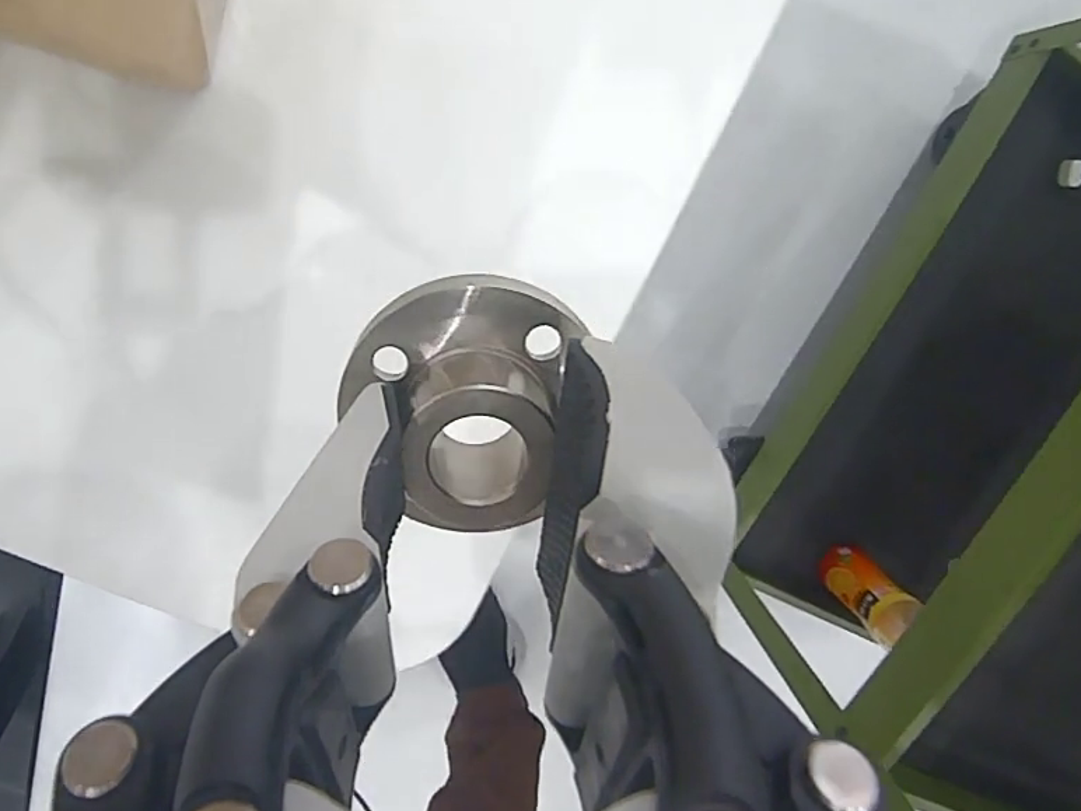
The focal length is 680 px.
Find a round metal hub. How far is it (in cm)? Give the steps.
Position in the image: (476, 356)
Endpoints: (423, 522), (484, 274)
Apparent size = √((484 - 423)² + (522 - 274)²) = 255 px
Real size ≈ 4.9 cm
Distance from the camera = focal length · real size / apparent size = 680 · 4.9 / 255 = 13.1 cm
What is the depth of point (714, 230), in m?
0.815
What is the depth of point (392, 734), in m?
1.043
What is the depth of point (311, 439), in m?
0.248
